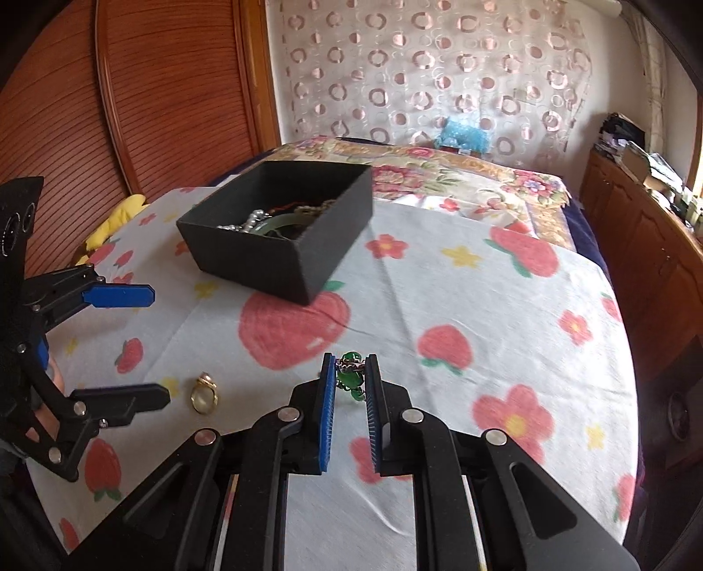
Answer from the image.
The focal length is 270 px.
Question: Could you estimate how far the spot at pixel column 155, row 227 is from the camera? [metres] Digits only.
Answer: 0.310

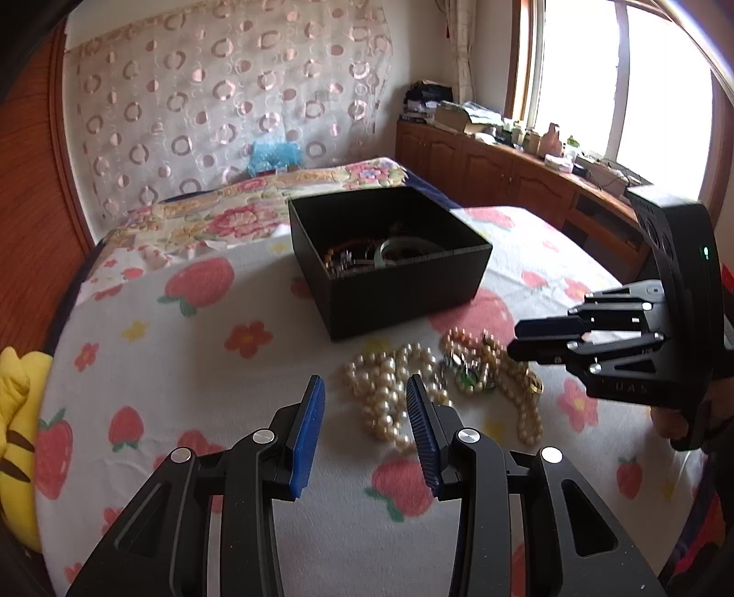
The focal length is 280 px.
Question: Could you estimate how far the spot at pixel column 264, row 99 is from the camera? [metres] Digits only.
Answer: 1.394

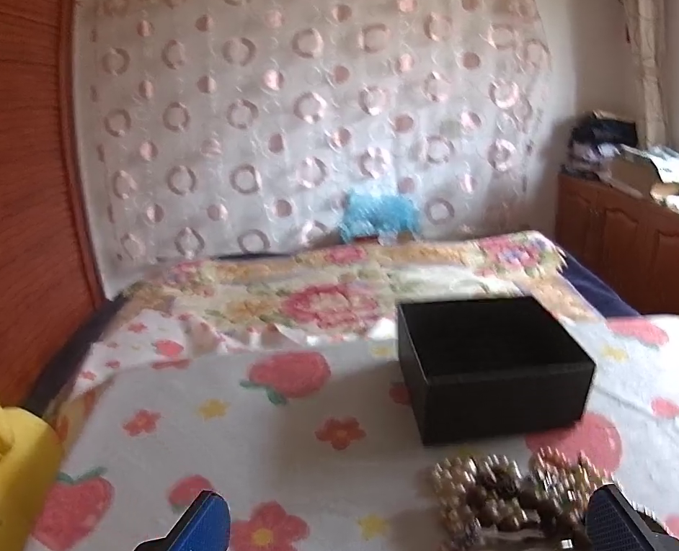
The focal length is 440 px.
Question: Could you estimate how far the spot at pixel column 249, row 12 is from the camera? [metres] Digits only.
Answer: 1.829

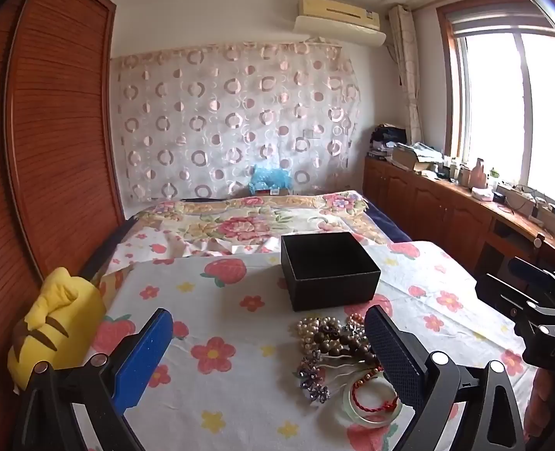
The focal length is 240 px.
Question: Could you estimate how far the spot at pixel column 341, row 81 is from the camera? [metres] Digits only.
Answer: 1.910

